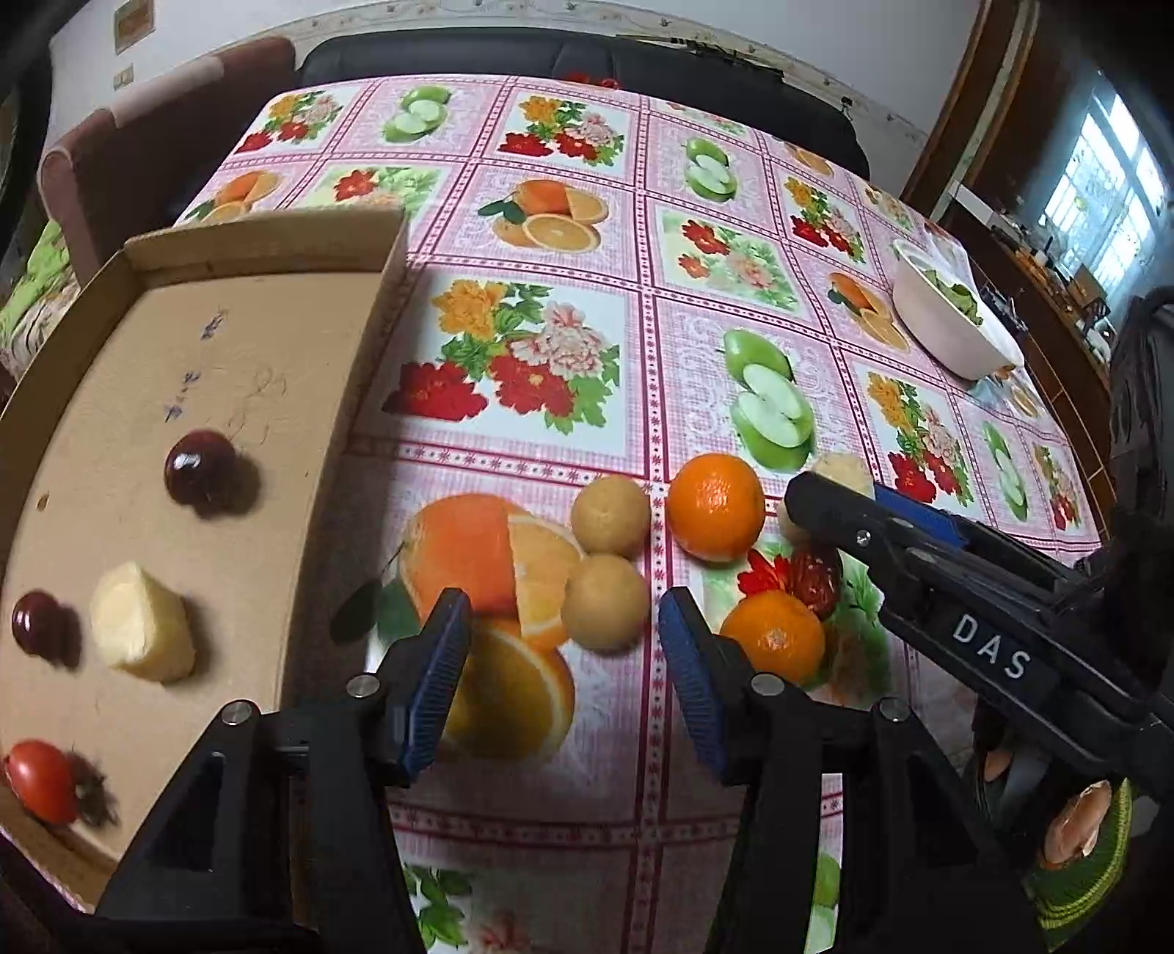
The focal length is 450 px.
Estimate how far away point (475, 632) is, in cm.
13.2
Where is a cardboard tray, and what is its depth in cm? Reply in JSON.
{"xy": [250, 329], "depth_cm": 17.0}
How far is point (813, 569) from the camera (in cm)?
14.2
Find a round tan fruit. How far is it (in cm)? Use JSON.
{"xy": [605, 607], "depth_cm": 12.2}
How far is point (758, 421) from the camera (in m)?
0.194
